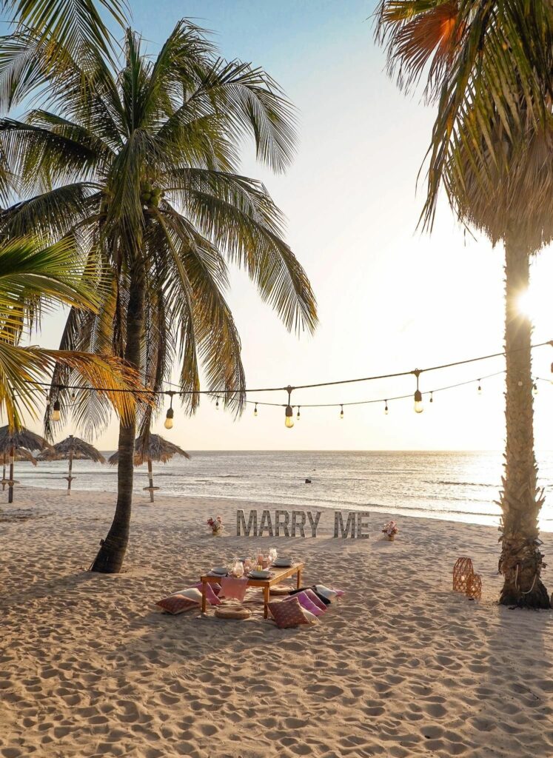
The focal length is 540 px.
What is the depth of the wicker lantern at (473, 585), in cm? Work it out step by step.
Edge pixels: (475, 573), (473, 600)
Real size ≈ 37.0 cm
Apparent size = √((475 - 473)² + (600 - 573)²) = 27 px
Depth = focal length × real size / apparent size = 540 × 37.0 / 27 = 740.0 cm
